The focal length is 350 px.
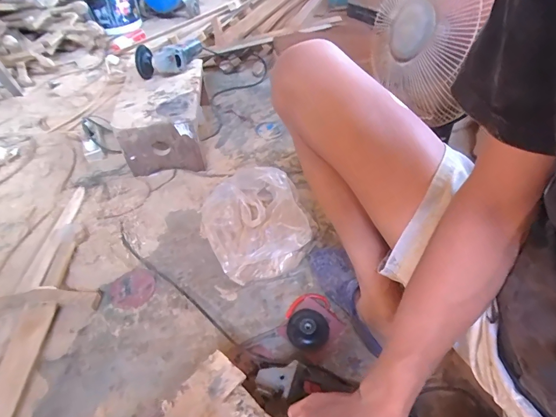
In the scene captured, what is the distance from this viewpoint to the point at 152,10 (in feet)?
6.79

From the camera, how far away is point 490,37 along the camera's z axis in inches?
11.24

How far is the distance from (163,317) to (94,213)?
389 millimetres

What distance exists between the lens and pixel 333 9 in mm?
1901

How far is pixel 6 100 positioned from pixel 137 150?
841 millimetres

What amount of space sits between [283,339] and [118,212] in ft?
1.89

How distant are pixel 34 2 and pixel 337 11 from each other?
4.841 ft

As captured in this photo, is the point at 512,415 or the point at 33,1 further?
the point at 33,1

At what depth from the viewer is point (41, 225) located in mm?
929

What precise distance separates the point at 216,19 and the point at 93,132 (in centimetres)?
73.0

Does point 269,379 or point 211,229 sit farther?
point 211,229

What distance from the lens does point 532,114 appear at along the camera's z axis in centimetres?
24.8

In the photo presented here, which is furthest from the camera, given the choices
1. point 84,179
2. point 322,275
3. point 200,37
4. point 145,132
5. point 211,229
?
point 200,37

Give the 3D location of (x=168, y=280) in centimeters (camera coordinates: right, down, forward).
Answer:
(-26.3, 17.3, 84.6)

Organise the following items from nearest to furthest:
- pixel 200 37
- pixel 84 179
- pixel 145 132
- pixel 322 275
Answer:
1. pixel 322 275
2. pixel 145 132
3. pixel 84 179
4. pixel 200 37

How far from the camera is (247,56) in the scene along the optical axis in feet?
4.78

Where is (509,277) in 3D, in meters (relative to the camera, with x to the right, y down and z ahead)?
(0.239, 0.071, 0.364)

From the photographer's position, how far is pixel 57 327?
746 mm

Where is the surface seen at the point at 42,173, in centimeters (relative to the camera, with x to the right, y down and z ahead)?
(-74.1, -11.1, 111.2)

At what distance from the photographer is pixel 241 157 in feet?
3.71

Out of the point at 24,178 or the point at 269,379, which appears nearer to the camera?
the point at 269,379

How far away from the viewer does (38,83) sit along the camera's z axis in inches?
59.35

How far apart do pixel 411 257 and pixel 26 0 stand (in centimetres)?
199.3
